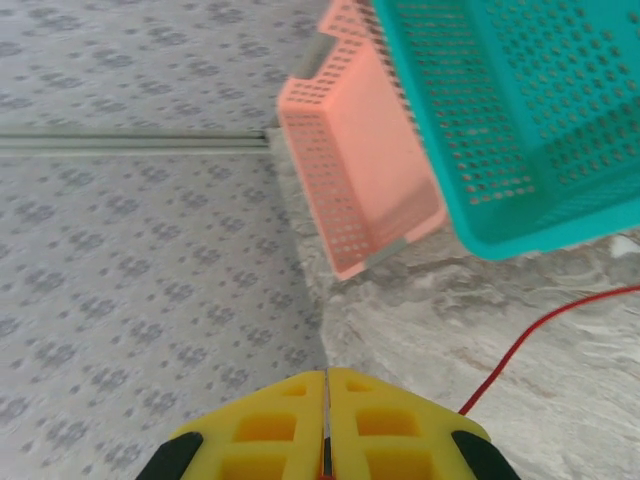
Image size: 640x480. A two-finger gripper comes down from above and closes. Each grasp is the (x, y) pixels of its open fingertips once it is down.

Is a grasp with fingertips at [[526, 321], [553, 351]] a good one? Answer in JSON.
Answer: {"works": false, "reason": "off_balance"}

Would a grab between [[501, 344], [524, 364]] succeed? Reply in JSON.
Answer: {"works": true}

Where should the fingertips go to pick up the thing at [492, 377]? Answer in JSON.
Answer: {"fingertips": [[495, 354], [517, 375]]}

